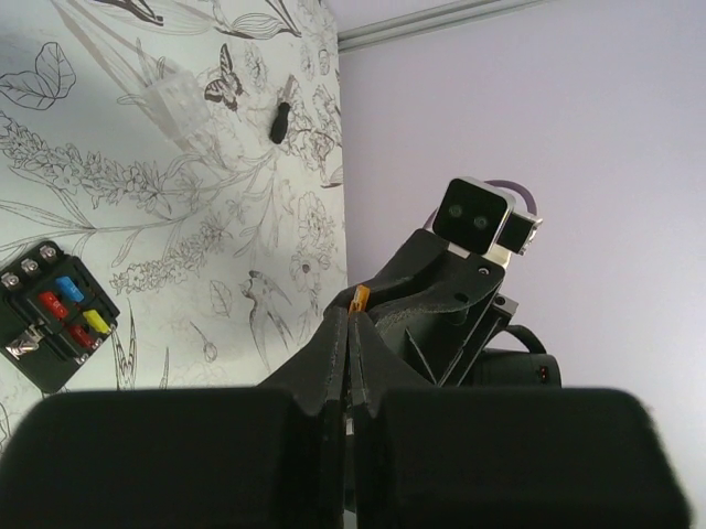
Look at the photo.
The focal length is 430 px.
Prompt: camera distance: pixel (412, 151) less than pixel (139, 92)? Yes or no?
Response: No.

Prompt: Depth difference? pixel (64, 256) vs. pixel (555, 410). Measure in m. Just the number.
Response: 0.271

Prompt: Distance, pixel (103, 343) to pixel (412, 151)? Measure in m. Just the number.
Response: 0.650

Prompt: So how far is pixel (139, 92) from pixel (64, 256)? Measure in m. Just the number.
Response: 0.172

